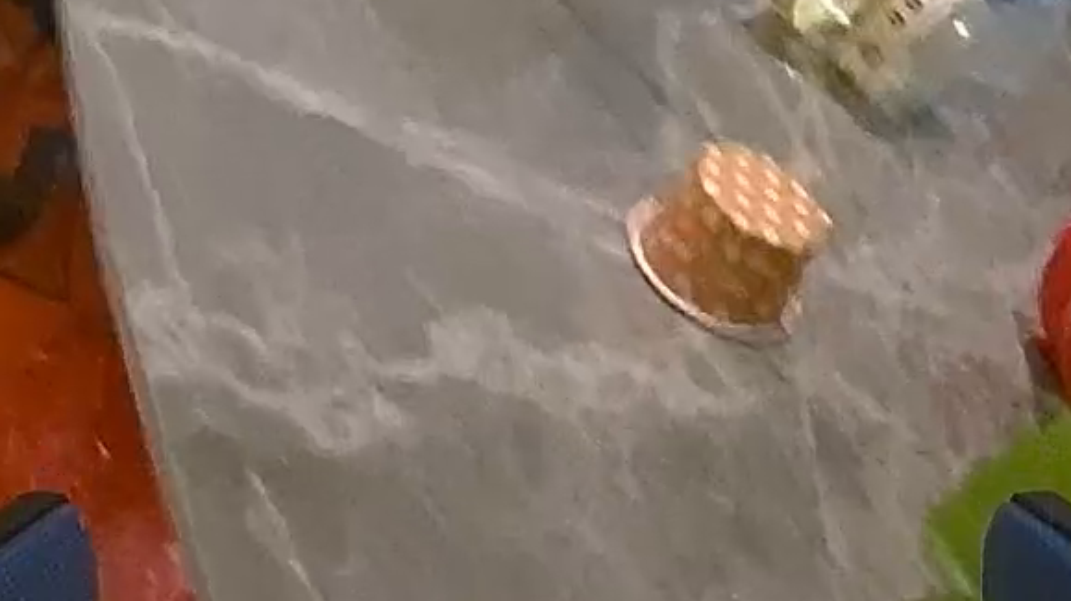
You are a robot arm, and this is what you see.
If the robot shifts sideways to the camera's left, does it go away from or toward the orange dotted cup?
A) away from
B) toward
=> A
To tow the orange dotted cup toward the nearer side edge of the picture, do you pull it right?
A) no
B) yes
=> B
